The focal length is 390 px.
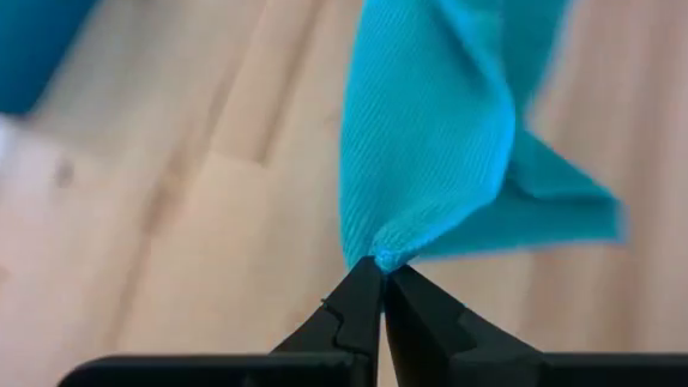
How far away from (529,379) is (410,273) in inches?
2.21

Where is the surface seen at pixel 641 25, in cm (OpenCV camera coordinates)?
(20.8, -11.7, 27.1)

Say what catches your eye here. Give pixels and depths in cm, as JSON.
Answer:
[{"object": "teal cloth", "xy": [440, 129], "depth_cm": 15.0}]

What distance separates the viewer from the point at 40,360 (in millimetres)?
229

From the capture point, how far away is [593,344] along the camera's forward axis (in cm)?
22.8

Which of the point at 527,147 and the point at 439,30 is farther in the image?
the point at 527,147

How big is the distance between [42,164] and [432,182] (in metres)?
0.256

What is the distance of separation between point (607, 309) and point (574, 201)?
0.224ft

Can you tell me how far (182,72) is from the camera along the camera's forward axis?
0.266 meters

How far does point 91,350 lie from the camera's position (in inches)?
9.06

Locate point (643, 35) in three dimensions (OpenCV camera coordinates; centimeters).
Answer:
(20.8, -11.0, 26.9)

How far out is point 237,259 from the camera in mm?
240

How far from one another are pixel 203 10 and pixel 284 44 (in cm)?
6.4

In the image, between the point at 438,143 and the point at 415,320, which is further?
the point at 438,143

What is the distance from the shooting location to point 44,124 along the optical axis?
0.259m

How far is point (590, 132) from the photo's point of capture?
255 millimetres

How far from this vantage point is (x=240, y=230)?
244 millimetres

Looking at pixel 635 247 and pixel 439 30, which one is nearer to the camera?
pixel 439 30
